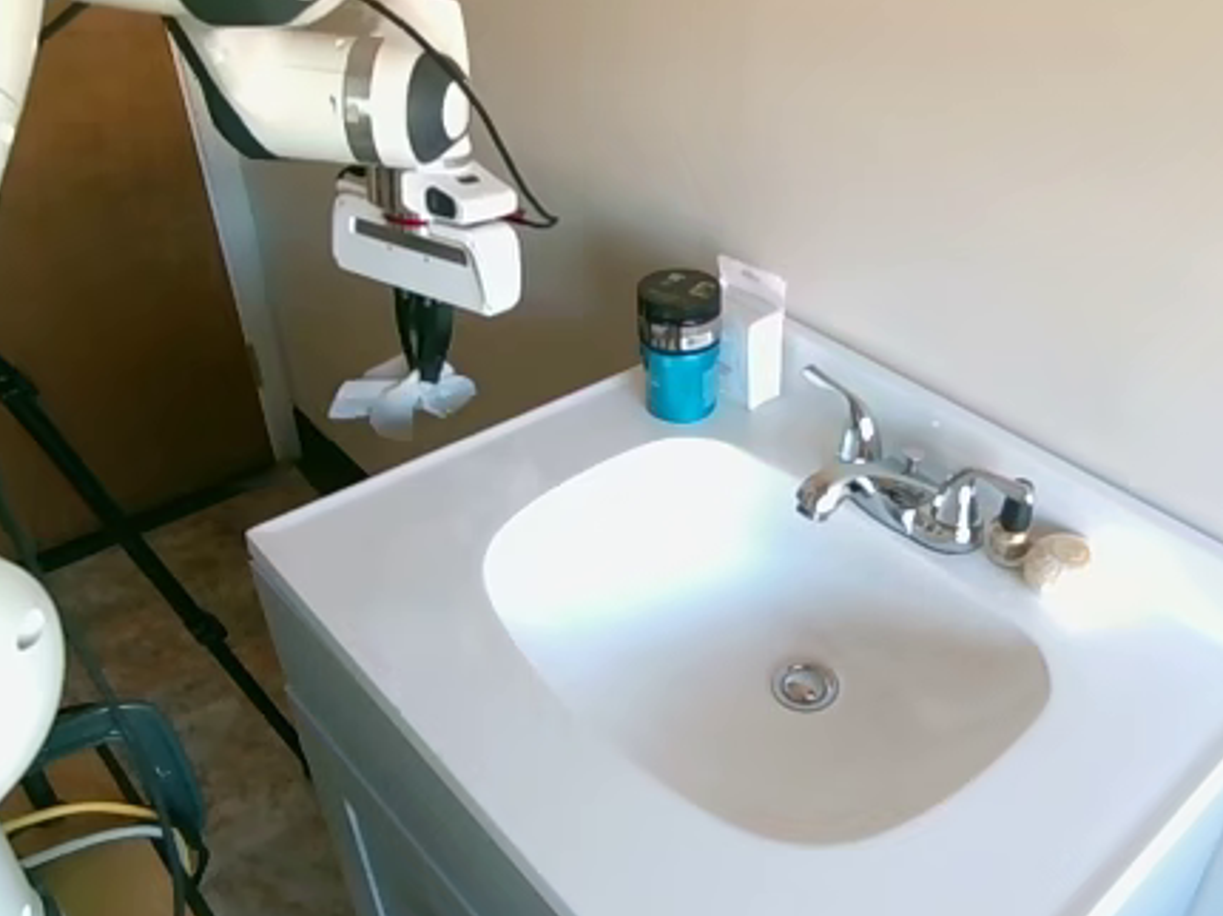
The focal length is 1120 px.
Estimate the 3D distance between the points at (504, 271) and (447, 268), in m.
0.053
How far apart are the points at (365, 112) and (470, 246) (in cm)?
14.5
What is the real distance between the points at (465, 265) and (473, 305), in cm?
3.4
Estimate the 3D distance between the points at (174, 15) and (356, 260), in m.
0.349
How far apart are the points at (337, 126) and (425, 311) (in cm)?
21.8
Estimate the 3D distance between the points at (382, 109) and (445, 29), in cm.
11.5
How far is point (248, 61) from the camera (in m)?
0.786
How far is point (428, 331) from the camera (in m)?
1.010
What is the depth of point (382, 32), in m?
0.839
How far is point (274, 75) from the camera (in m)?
0.806
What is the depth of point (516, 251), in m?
0.958
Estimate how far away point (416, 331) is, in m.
1.019
